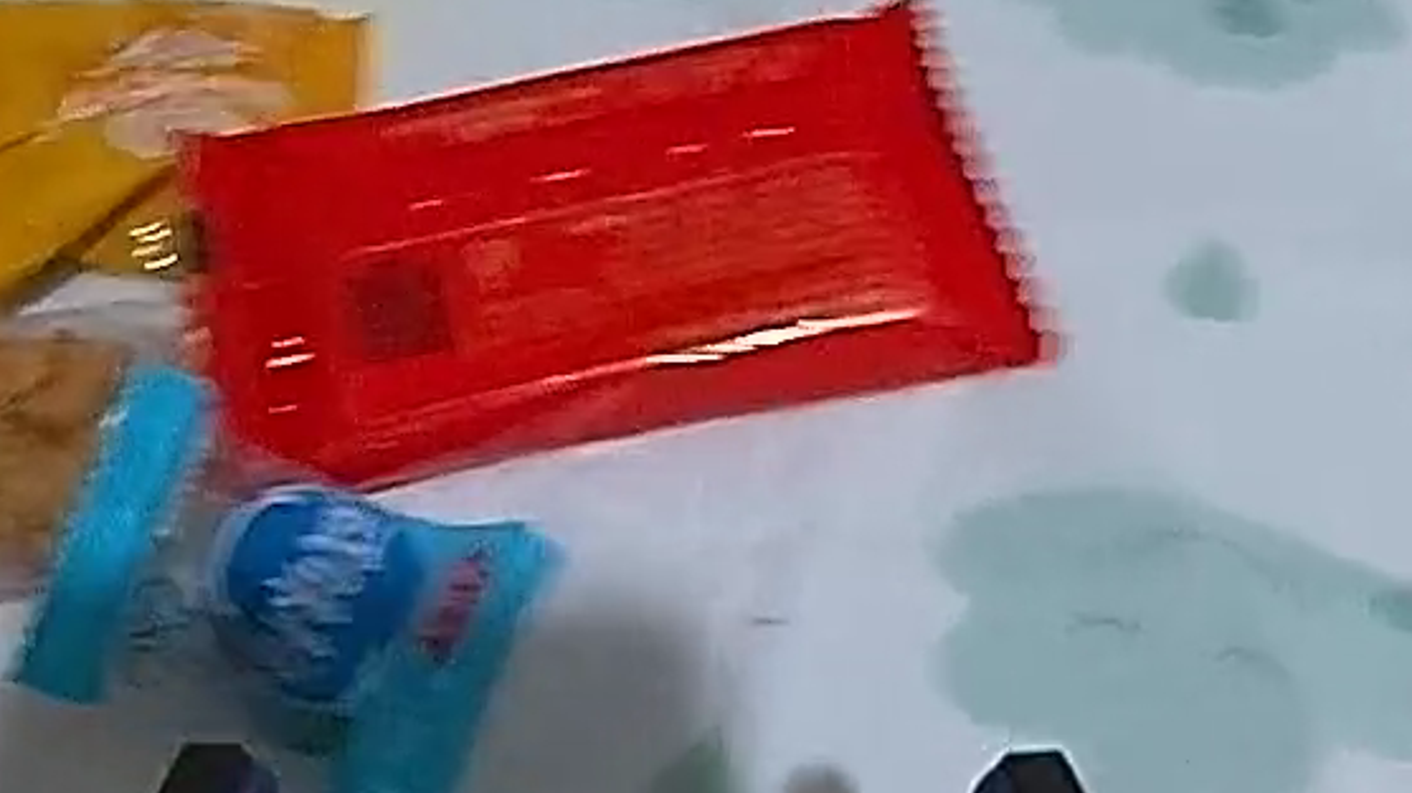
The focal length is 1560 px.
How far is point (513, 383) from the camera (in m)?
0.197
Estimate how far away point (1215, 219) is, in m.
0.215
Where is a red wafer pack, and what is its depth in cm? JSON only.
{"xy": [711, 229], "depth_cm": 20.4}
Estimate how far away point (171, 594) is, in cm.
17.4
